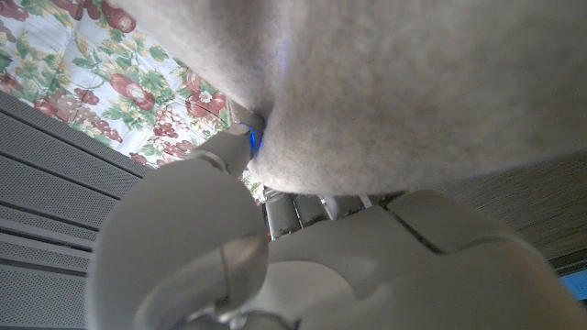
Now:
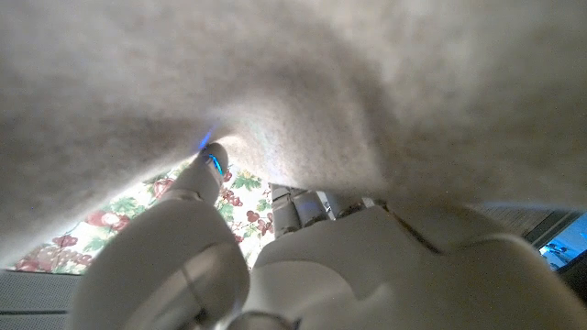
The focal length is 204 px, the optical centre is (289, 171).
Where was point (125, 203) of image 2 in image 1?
[153, 80]
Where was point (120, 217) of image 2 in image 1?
[145, 94]
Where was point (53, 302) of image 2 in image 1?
[60, 167]
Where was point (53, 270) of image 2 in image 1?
[70, 124]
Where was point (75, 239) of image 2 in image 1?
[97, 99]
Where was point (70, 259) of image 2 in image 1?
[87, 119]
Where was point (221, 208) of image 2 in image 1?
hidden
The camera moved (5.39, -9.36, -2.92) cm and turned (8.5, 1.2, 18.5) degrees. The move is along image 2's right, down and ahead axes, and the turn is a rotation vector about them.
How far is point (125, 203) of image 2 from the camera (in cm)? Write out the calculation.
Match in image 1: (153, 80)
Lens distortion: small, but non-square pixels can throw off triangulation
Depth ≈ 54.7 cm
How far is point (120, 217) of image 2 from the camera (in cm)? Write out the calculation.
Match in image 1: (145, 94)
Lens distortion: small, but non-square pixels can throw off triangulation
Depth ≈ 56.2 cm
